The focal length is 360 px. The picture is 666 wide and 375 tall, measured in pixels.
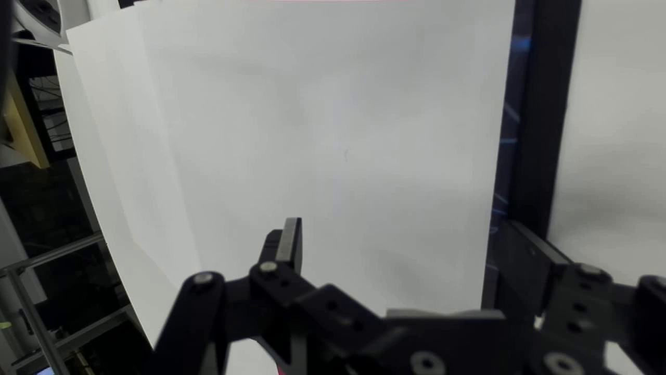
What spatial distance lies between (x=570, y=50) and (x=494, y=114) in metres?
0.036

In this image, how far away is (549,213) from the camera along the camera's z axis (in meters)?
0.146

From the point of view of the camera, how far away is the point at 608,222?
13.3 cm

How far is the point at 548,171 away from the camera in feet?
0.460

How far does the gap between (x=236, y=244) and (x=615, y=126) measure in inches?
7.95

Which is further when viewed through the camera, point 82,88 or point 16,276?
point 16,276

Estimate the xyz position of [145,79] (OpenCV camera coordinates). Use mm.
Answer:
(-119, -70, 233)

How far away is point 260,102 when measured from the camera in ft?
0.581

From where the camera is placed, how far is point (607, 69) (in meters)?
0.119

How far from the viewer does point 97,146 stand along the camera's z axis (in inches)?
22.40

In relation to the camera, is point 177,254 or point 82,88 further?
point 82,88

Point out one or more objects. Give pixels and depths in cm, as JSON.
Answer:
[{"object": "thin navy strip", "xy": [508, 136], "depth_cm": 12.1}]

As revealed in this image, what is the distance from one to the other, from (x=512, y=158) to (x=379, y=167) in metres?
0.051

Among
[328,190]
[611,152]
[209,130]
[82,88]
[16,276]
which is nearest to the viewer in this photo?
[611,152]

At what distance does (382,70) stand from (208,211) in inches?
6.16

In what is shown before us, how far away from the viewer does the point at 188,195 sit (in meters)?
0.249

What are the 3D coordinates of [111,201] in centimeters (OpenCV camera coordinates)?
(-38.3, 2.6, 63.0)

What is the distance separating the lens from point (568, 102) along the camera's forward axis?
0.424 ft
